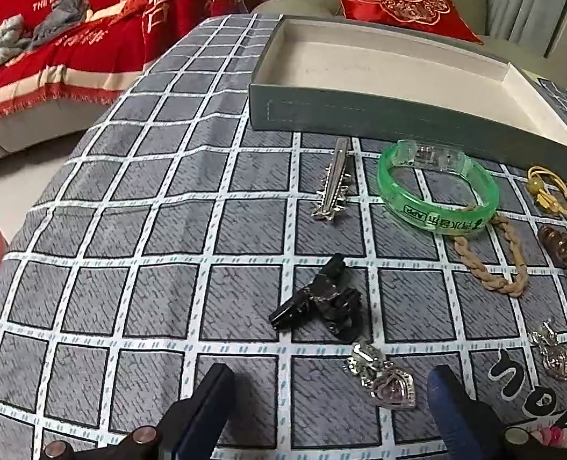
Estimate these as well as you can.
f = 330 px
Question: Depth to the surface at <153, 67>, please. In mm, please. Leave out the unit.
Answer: 301

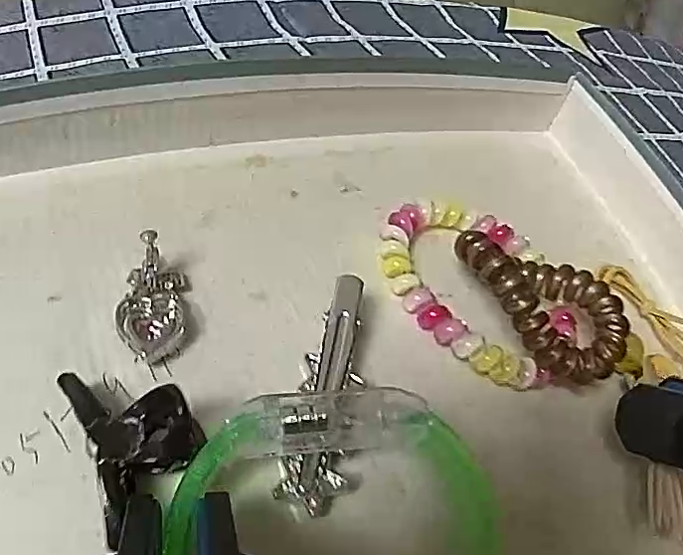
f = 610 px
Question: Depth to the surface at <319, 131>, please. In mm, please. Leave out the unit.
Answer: 226

